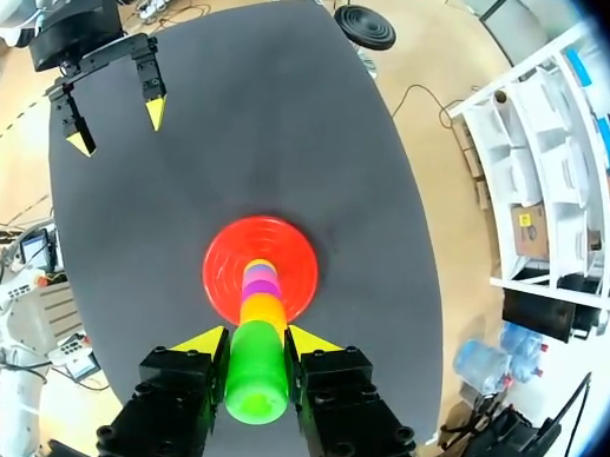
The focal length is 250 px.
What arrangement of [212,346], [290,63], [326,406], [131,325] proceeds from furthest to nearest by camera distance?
[290,63] > [131,325] > [212,346] > [326,406]

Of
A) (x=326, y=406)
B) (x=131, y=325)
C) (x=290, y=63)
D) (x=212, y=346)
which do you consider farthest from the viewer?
(x=290, y=63)

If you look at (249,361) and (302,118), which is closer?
(249,361)

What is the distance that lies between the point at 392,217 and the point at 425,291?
15.0 cm

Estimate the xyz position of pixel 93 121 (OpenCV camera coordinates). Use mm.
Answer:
(-397, -220, 322)

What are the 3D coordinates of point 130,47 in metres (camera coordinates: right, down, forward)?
(-0.153, -0.178, 0.144)

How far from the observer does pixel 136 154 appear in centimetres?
33.9

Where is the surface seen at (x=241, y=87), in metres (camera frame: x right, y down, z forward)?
(-0.099, -0.242, 0.367)

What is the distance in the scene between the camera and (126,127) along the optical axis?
1.099 ft

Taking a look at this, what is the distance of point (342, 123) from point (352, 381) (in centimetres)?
39.3

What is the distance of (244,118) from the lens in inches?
14.46

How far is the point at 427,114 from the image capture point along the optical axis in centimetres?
123.8

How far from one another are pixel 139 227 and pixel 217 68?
31.2 centimetres

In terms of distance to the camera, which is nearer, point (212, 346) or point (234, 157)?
point (212, 346)

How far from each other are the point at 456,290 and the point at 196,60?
5.082ft

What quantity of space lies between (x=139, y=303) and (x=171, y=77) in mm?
412

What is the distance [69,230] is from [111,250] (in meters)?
0.12

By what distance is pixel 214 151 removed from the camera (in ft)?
1.18

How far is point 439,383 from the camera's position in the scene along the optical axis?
412mm

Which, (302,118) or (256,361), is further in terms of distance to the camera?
(302,118)

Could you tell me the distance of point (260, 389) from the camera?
0.263 feet

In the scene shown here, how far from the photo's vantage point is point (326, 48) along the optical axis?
391mm

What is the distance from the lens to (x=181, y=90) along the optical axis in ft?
1.15
